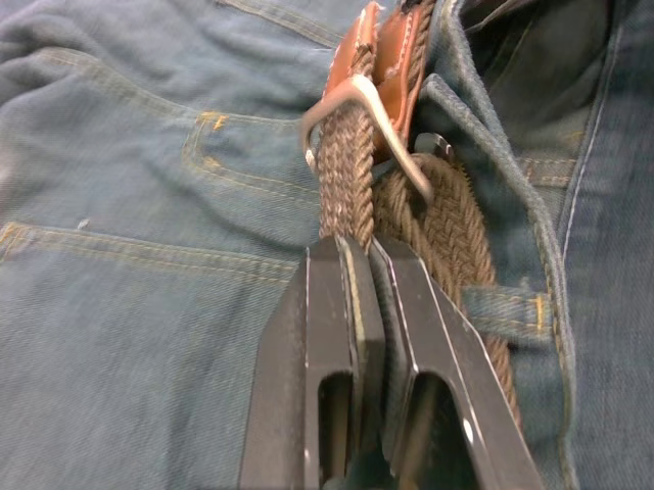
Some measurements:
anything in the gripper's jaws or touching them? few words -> a brown woven strap
Please give distance of the surface at [230, 228] from the braided belt @ [341, 174]. [centimetres] Return JSON. -> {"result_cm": 10.0}
Compute the depth of the surface at [230, 228] in camera coordinates. [centimetres] Return JSON. -> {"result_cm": 18.9}
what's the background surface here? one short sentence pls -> It's blue denim clothing with visible stitching, filling the whole background.
At what distance from the camera does the surface at [174, 452] appear (centimetres)? Return JSON. -> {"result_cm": 14.5}
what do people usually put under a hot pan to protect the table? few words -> a trivet or heatproof mat
Which is farther from the spot the photo was taken from, the braided belt @ [341, 174] or the surface at [15, 158]? Return JSON. -> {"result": "surface at [15, 158]"}
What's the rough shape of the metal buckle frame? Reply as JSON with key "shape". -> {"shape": "rounded rectangular loop"}
